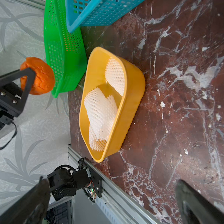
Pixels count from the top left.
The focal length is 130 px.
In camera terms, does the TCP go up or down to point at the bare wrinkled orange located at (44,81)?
In the wrist camera frame, the gripper points at the bare wrinkled orange located at (44,81) by going up.
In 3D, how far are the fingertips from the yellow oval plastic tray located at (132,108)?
Measured at the fingertips, my distance to the yellow oval plastic tray located at (132,108) is 7.0 inches.
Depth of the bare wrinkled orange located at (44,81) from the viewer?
The range from the camera to the bare wrinkled orange located at (44,81) is 10.0 inches.
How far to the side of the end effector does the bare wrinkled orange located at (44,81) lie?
The left-right offset of the bare wrinkled orange located at (44,81) with respect to the end effector is 5.4 inches left.
